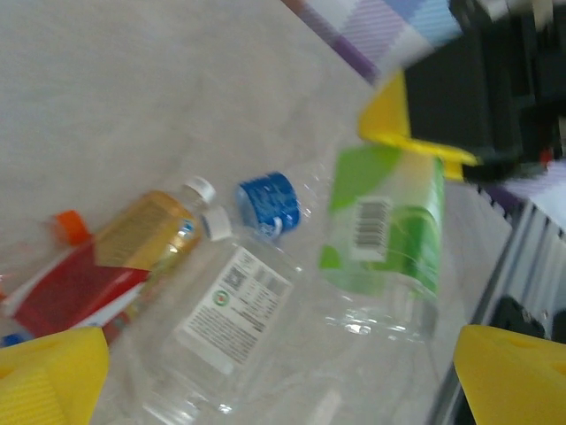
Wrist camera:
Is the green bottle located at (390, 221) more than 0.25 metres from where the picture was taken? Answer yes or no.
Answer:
no
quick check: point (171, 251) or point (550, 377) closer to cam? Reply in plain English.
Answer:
Of point (171, 251) and point (550, 377), the lower depth value goes to point (550, 377).
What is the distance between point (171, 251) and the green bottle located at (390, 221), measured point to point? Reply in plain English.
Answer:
Taking depth into account, point (171, 251) and the green bottle located at (390, 221) are 0.181 metres apart.
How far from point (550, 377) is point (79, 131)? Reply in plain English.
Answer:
A straight line from point (79, 131) to point (550, 377) would be 0.403 metres long.
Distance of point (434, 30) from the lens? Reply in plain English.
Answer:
The range from the camera to point (434, 30) is 0.530 metres.
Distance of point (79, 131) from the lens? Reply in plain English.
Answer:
Relative to the camera, point (79, 131) sits at a depth of 0.354 metres.
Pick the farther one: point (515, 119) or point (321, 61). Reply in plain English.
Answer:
Given point (515, 119) and point (321, 61), the farther one from the lens is point (321, 61).
